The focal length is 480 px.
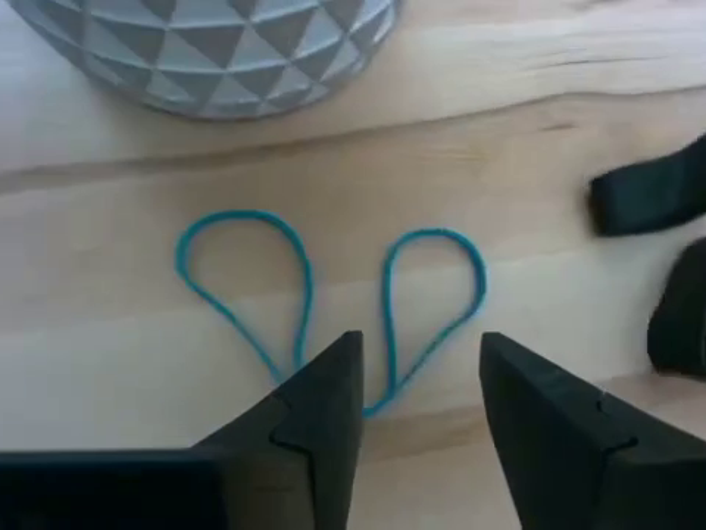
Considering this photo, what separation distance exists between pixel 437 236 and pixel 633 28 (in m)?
0.12

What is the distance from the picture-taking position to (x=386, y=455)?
14.5cm

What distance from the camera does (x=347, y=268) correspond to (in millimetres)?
154

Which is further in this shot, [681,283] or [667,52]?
[667,52]

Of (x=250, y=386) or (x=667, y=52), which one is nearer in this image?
(x=250, y=386)

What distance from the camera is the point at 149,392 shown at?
5.71 inches

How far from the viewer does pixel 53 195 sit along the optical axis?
15.4cm

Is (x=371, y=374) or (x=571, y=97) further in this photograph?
(x=571, y=97)

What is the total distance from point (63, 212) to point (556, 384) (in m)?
0.15

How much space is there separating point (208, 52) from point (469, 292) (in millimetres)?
102

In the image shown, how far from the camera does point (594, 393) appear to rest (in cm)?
7.2

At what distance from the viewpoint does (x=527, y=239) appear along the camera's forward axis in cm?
15.9

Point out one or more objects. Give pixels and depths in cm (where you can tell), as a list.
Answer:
- patterned plant pot (216, 52): 11.8 cm
- blue rubber band (308, 292)

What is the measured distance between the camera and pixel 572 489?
6.4 centimetres

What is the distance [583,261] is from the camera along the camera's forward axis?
159 mm

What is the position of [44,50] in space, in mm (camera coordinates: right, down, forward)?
(-101, -70, 162)

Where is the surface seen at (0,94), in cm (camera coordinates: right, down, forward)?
(-11.3, -5.5, 15.9)

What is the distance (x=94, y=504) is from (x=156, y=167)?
13.7 centimetres
